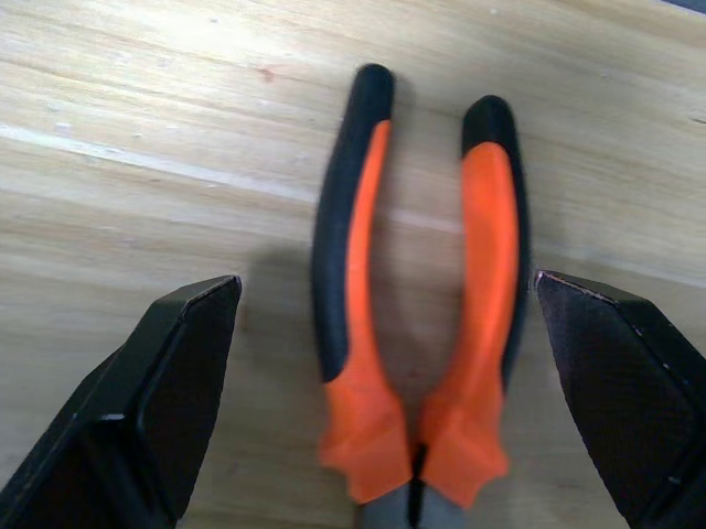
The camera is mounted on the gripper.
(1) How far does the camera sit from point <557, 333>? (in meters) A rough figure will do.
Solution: approximately 0.09 meters
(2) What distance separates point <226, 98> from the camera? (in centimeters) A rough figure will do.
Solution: approximately 13 centimeters
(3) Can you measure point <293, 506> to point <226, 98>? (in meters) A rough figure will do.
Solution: approximately 0.11 meters
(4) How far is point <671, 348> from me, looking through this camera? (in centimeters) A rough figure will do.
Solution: approximately 7 centimeters
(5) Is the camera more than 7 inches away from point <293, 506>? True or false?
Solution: false
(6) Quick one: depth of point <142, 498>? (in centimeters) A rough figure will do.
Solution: approximately 6 centimeters
